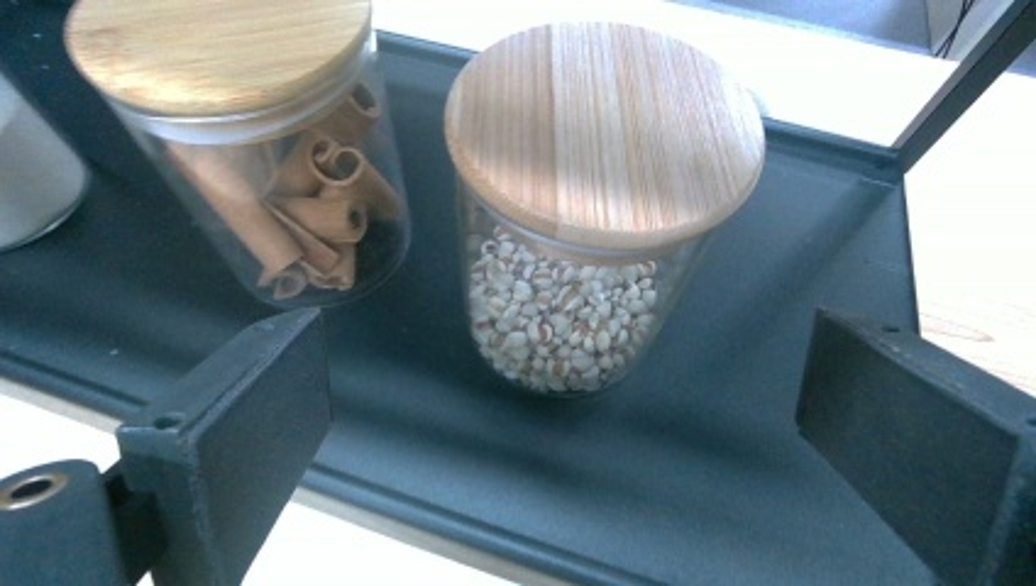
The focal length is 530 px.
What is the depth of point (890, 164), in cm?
22.4
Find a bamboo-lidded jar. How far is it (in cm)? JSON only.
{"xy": [607, 142], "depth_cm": 10.6}
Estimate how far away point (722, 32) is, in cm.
29.7
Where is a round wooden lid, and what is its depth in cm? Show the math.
Location: (189, 57)
Endpoints: (74, 58), (350, 58)
Size in the image = 350 - 74 = 276 px
True size ~ 5.8 cm
Distance = focal length * true size / size in the image = 530 * 5.8 / 276 = 11.1 cm
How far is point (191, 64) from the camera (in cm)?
11.3
